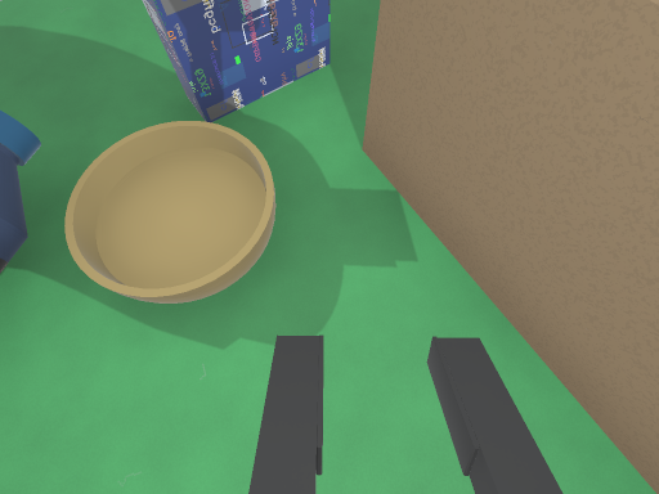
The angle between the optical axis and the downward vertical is 25 degrees.
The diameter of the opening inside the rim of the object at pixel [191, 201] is 9.3 centimetres.
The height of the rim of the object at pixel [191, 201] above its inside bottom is 1.5 centimetres.
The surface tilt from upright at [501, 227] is 0 degrees.
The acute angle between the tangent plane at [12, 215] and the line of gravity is 9 degrees.
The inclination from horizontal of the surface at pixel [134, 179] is 0 degrees.
